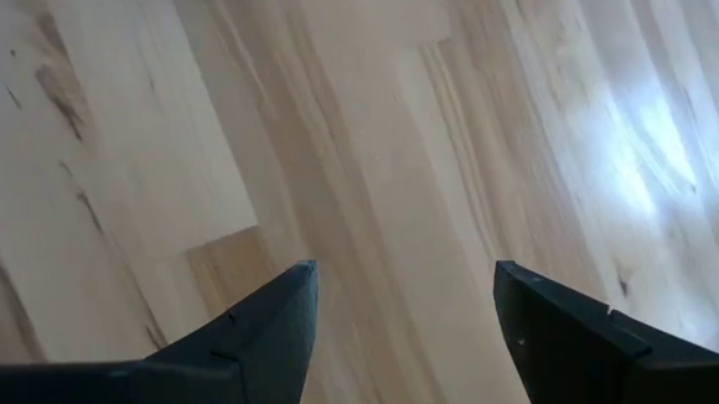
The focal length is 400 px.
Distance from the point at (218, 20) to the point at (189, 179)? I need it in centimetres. 7.1
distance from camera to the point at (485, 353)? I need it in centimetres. 20.2
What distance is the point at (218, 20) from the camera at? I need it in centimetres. 17.8
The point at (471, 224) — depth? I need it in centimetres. 20.5
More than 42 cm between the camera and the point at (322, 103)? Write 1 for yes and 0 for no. 0
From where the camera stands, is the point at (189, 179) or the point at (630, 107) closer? point at (189, 179)
